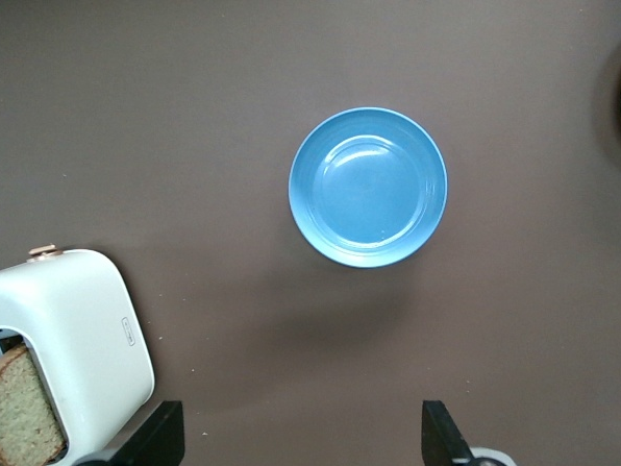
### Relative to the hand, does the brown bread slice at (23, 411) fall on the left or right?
left

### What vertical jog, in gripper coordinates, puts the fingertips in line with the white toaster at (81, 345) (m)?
0.058 meters down

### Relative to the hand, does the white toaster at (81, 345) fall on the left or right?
left

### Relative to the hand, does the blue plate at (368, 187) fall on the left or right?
right

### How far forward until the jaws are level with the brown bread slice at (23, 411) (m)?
0.203 meters

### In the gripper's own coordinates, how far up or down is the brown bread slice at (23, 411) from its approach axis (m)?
0.103 meters down

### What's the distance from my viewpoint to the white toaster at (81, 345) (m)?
0.428 meters

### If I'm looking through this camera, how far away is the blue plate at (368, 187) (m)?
0.524 meters

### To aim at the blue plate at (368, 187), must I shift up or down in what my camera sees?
up

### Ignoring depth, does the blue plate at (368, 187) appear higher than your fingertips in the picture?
yes

